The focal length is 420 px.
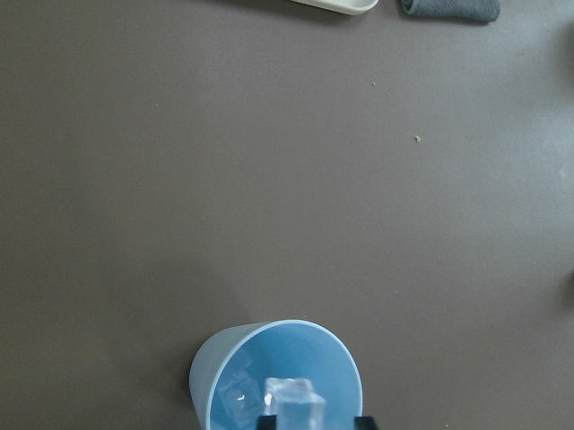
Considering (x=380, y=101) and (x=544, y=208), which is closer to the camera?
(x=380, y=101)

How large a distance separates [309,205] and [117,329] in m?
0.15

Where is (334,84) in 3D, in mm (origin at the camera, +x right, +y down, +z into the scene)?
(37, -104, 326)

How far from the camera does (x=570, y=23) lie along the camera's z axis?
0.49 m

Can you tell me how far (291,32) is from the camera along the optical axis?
316 mm

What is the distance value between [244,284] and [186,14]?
0.608 feet

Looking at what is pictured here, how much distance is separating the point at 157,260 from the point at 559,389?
374 millimetres

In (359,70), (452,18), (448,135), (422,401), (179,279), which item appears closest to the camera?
(179,279)

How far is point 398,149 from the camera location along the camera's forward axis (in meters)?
0.34

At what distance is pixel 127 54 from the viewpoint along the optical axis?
0.26 meters

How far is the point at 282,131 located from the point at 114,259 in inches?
5.57

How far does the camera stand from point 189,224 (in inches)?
10.24

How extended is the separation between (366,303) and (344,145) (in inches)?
4.71

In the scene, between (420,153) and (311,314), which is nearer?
(311,314)

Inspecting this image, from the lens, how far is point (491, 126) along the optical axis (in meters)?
0.40

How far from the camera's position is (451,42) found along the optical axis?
15.41 inches

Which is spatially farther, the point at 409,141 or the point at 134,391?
the point at 409,141

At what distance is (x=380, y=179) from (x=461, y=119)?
0.12 meters

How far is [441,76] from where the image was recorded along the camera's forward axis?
37.8cm

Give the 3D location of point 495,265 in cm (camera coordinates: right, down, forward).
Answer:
(18.4, 4.3, 36.9)

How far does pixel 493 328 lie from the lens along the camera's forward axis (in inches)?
13.98

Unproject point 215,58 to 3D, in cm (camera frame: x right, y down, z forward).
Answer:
(-4.9, -10.9, 28.6)

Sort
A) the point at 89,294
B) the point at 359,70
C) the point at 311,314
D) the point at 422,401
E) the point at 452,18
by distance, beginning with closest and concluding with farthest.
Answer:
the point at 89,294 < the point at 311,314 < the point at 422,401 < the point at 359,70 < the point at 452,18
